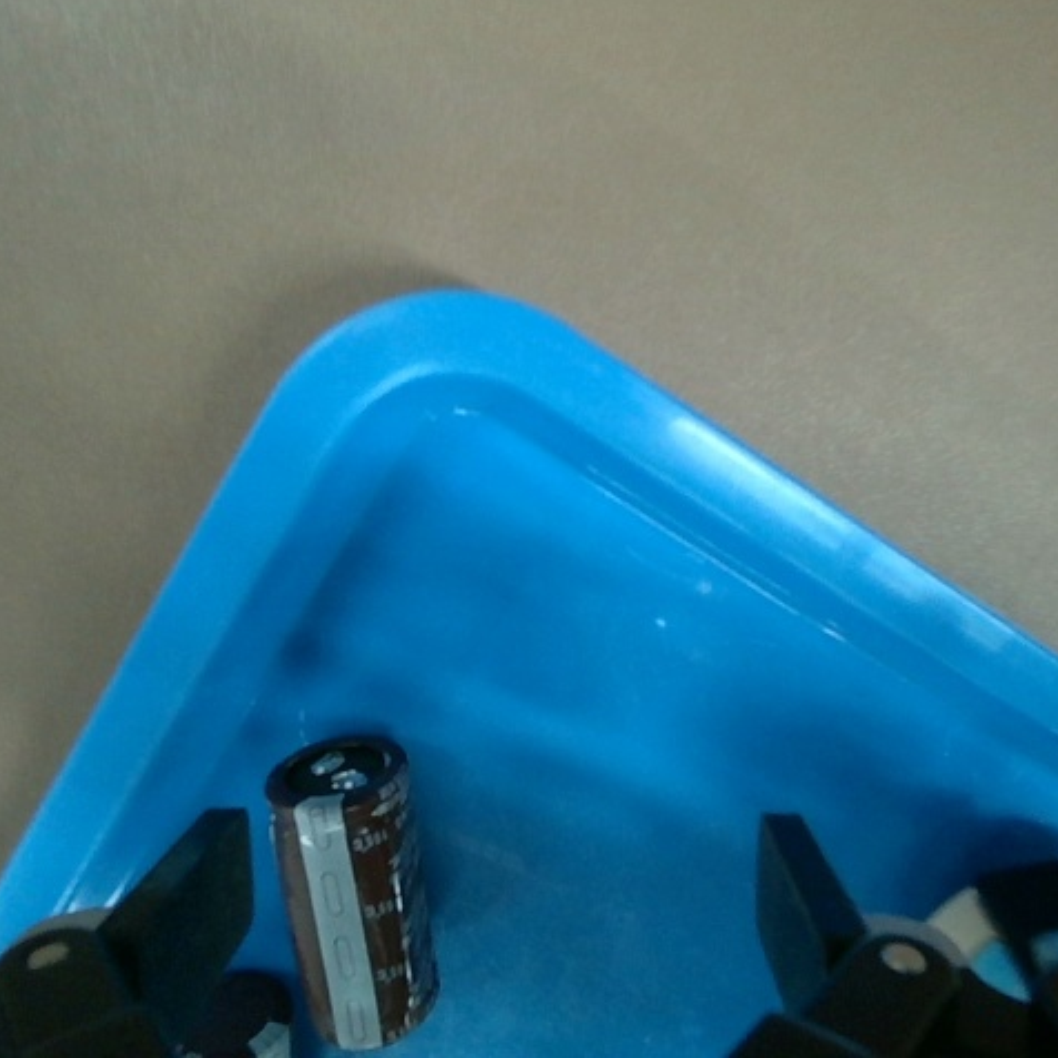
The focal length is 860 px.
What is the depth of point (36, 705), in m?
0.189
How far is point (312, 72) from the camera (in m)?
0.159
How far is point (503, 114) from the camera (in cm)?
16.4
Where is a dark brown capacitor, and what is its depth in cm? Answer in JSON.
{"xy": [356, 912], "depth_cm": 17.3}
